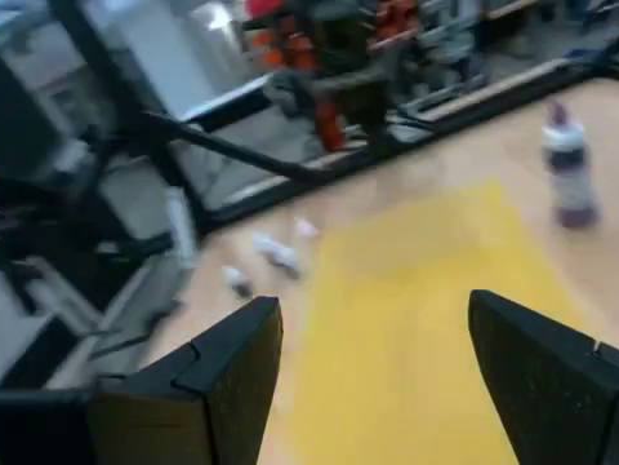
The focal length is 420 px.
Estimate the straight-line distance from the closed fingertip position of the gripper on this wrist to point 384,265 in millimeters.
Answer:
350

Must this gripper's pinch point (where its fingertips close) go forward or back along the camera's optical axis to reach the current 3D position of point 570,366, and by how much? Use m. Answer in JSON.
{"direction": "back", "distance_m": 0.044}

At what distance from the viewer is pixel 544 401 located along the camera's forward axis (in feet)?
0.233

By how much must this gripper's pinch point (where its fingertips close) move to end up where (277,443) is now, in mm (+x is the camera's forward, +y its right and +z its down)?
(211, -42, 142)

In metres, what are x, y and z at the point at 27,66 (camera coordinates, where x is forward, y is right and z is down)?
(3.757, -2.435, -1.437)

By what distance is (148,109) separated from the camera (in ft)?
2.276

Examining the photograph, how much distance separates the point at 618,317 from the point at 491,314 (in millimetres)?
261

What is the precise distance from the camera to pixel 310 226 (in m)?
0.624

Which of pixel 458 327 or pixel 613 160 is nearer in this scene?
pixel 458 327

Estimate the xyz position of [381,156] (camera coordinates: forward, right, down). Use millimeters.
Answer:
(714, 124, -130)

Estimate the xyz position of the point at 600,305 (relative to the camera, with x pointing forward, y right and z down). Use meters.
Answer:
(0.291, 0.215, 0.054)

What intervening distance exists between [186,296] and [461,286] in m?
0.399

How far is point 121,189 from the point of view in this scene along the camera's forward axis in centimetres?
411.6

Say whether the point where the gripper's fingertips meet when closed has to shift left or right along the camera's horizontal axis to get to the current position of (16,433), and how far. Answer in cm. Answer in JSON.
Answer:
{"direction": "left", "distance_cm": 4.3}

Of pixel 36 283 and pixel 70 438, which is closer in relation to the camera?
pixel 70 438

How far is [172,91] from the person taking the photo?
435.0 cm

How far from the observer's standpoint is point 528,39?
240.4 cm

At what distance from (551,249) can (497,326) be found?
327 millimetres

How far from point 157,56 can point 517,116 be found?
4.321 m

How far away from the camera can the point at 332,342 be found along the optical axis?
1.275ft

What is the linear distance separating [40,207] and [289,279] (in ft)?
1.650

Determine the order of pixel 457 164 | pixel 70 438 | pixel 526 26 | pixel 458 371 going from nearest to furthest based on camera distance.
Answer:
pixel 70 438
pixel 458 371
pixel 457 164
pixel 526 26

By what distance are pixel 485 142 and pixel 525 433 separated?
23.61 inches

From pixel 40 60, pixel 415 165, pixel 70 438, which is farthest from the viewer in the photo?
pixel 40 60

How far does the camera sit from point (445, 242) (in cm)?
43.5

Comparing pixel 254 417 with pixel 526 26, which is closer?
pixel 254 417

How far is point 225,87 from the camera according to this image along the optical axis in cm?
442.0
